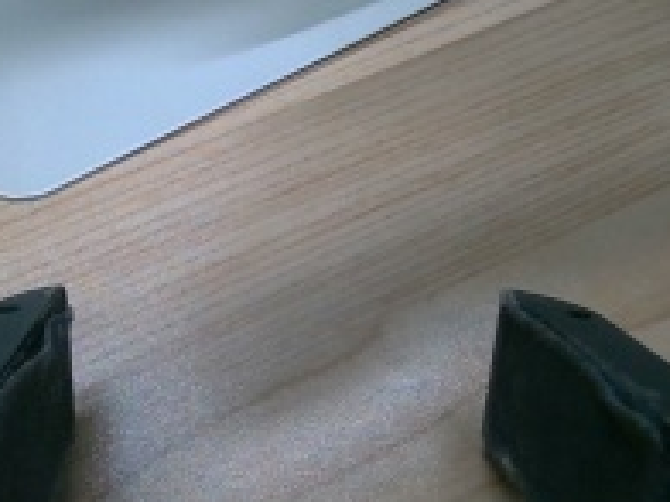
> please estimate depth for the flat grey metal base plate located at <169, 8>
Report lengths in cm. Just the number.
15.2
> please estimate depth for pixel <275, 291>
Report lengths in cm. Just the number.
11.9
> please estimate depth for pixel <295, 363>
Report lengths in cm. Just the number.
11.2
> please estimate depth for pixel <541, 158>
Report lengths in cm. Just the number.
14.3
